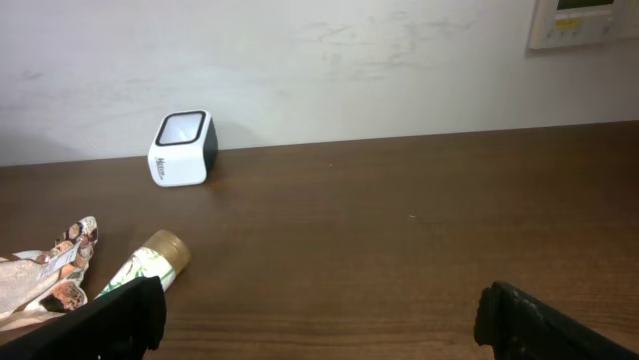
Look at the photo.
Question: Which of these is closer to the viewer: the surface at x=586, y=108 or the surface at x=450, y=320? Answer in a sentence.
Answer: Depth-wise, of the surface at x=586, y=108 and the surface at x=450, y=320, the nearer is the surface at x=450, y=320.

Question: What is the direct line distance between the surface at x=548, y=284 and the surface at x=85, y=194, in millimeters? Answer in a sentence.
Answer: From the surface at x=548, y=284 to the surface at x=85, y=194 it is 655 millimetres.

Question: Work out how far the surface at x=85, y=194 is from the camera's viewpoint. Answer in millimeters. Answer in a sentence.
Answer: The z-distance from the camera to the surface at x=85, y=194 is 540 millimetres.

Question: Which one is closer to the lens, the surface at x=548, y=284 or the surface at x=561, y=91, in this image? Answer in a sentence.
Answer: The surface at x=548, y=284 and the surface at x=561, y=91 differ in depth, and the closer of them is the surface at x=548, y=284.

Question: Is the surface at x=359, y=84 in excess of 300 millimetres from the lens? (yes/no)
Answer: Yes

